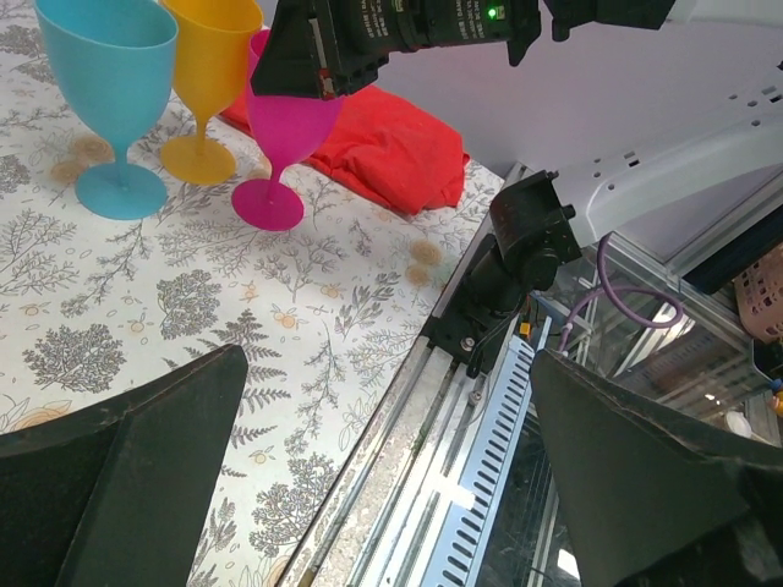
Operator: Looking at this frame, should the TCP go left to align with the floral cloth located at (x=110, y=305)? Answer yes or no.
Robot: Yes.
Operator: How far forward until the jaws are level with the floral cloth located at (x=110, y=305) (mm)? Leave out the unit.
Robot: 158
